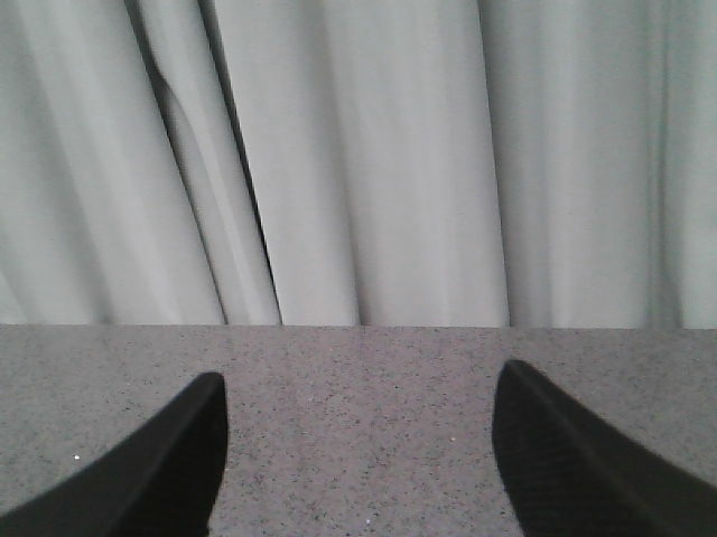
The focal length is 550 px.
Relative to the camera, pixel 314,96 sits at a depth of 54.1 cm.
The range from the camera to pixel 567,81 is 48.3 cm.
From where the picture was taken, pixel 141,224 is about 64.3 cm away.
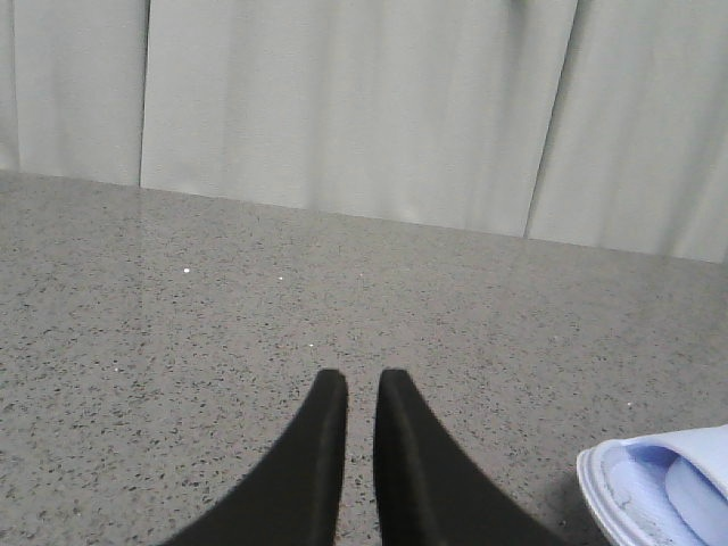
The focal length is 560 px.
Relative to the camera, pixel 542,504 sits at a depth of 26.9 cm.
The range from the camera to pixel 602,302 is 51.1 cm.
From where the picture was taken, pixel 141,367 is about 31.4 cm away.
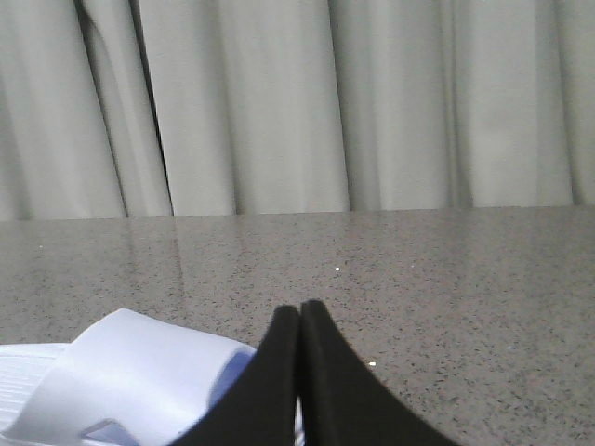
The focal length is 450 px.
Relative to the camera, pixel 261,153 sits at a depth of 65.6 cm.
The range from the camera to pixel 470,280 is 40.4 cm.
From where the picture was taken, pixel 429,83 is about 58.2 cm away.
